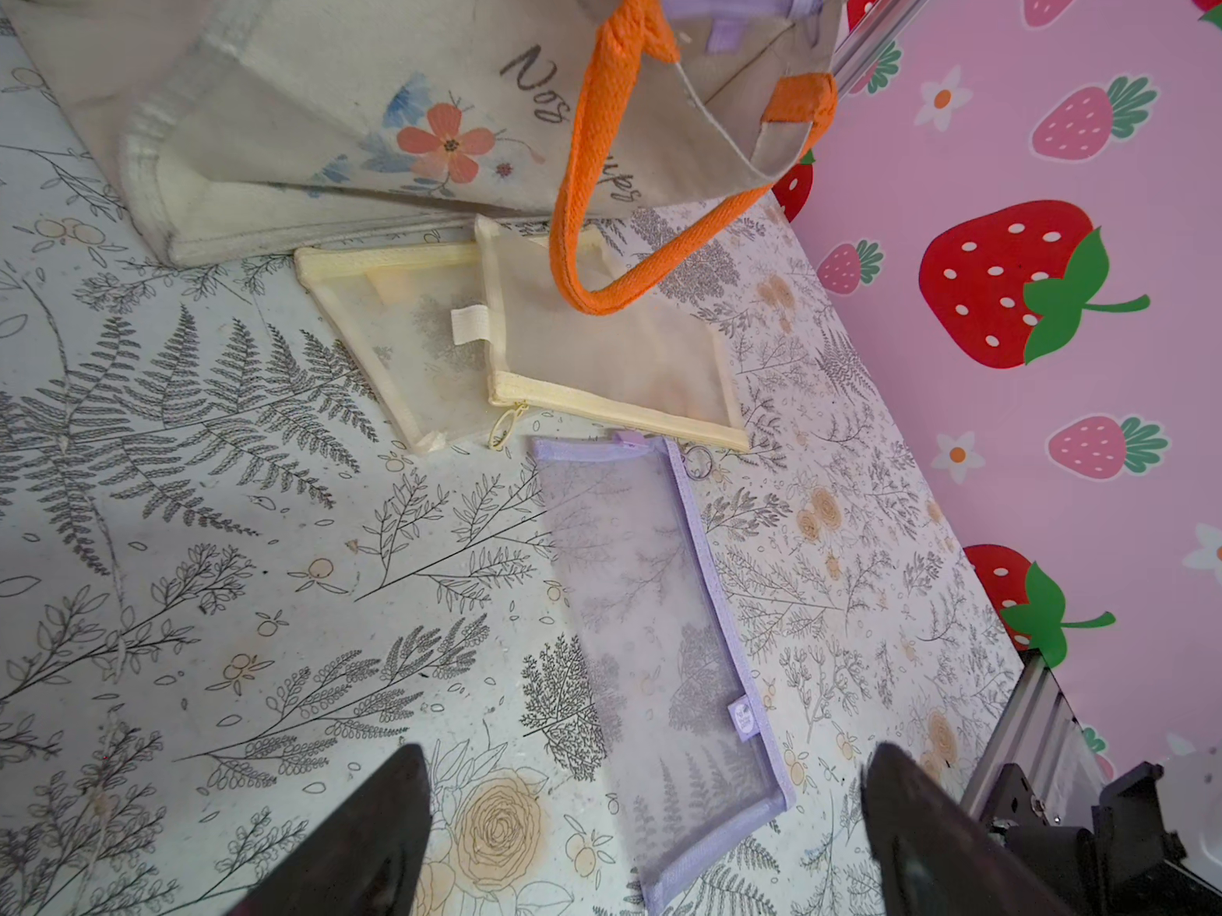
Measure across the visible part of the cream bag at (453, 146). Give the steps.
Physical span ≈ 32.8 cm
Opposite edges: (88, 146), (806, 146)
Apparent span = 806 - 88 = 718 px
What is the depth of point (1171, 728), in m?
0.542
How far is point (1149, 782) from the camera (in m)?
0.342
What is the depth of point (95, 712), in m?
0.167
